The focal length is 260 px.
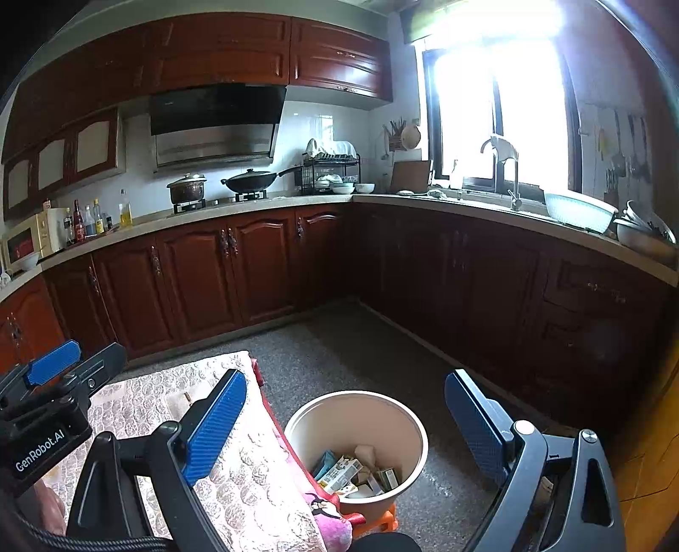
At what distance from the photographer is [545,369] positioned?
2.597 ft

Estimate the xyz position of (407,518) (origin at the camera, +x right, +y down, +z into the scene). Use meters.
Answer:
(0.207, 0.678, 0.594)

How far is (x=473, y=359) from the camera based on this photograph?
1.132m

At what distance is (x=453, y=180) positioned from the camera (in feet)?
5.173

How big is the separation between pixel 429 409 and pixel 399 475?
597 millimetres

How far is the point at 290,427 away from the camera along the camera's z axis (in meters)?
0.455

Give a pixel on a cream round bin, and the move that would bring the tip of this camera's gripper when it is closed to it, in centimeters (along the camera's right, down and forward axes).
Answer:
(408, 429), offset (13.8, 22.9, 36.0)

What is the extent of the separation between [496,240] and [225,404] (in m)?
1.063

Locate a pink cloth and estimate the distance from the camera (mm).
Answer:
(327, 518), 200 mm

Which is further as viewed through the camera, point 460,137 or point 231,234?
point 460,137

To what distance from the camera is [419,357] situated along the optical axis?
1.374 meters

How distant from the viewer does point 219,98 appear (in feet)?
3.818

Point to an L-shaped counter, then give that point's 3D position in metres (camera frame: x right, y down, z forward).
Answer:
[255, 204], at (-0.469, -0.531, 1.314)

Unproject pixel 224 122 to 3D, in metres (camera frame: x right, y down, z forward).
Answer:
(-0.761, -1.170, 1.298)

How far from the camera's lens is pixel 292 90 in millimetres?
1418

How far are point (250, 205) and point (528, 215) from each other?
1316 mm

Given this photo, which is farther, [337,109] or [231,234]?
[337,109]

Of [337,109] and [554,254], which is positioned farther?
[337,109]

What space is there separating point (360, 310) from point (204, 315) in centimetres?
106.7

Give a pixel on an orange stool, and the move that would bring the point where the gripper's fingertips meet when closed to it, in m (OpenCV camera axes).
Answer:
(378,525), offset (0.095, 0.543, 0.365)

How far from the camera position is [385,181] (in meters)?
2.066
